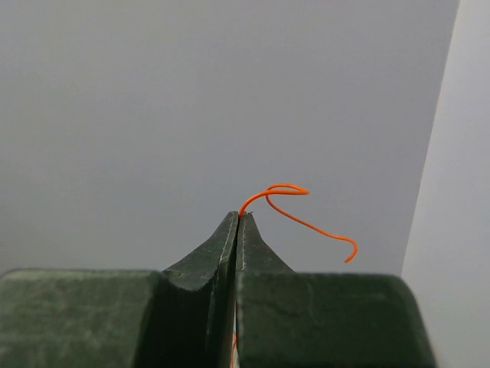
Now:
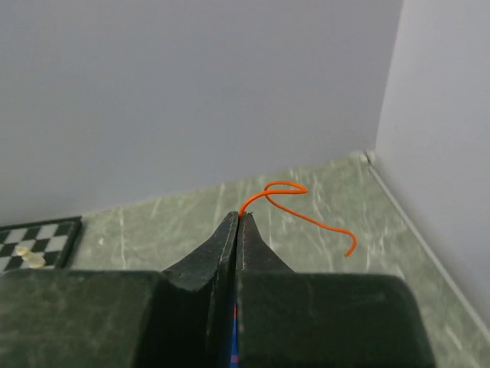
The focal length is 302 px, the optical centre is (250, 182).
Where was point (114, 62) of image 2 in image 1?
[196, 186]
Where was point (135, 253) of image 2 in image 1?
hidden
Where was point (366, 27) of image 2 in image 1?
[393, 185]
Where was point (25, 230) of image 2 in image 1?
hidden
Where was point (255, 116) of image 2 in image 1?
[295, 240]
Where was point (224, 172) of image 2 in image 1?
hidden
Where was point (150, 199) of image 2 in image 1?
hidden
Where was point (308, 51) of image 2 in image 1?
[345, 197]
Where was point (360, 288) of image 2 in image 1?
on the gripper
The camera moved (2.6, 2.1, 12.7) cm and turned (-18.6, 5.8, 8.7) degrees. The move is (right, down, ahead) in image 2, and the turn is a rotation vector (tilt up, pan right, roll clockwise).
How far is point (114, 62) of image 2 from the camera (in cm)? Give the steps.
In image 1: (196, 186)
Lens distortion: small
With the camera's turn undone = (196, 186) rotated by (18.6, -5.8, -8.7) degrees = (154, 95)
Parallax in x = 154 - 114 = 40 px
Pixels from centre = 154 - 250 = -96 px
Depth = (focal length × move right - pixels from centre × move ahead) / parallax = (302 × 2.6 - (-96) × 12.7) / 40 = (785.2 - (-1219.2)) / 40 = 2004.4 / 40 = 50.1 cm
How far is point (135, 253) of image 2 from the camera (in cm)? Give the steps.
In image 1: hidden, so can't triangulate
Depth ≈ 59.7 cm
